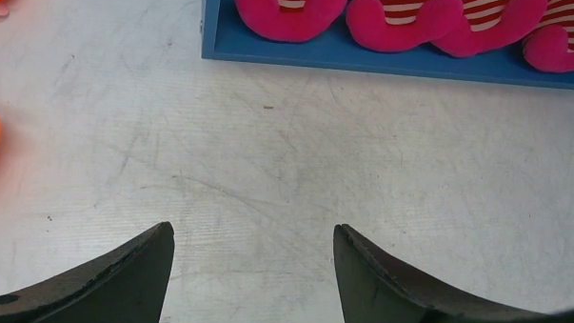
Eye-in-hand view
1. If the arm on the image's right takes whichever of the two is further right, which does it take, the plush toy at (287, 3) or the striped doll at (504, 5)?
the striped doll
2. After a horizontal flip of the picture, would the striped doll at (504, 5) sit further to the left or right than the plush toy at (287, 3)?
left
